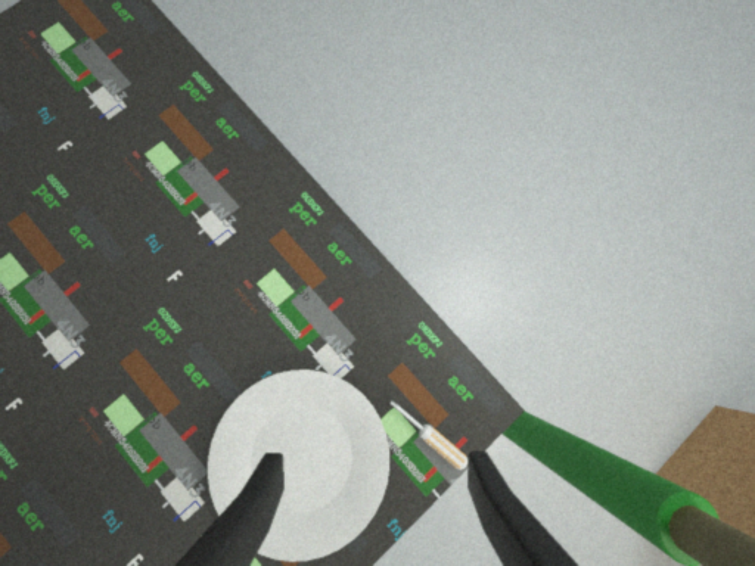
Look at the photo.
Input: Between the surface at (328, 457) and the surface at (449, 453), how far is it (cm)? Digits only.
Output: 15.9
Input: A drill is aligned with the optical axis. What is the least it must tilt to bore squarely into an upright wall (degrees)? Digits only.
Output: 81
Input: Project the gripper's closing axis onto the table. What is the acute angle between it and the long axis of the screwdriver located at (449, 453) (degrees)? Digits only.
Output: 40
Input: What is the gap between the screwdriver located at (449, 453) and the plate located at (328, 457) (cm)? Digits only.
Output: 2.2
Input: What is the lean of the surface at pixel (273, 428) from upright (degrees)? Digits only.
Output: 89
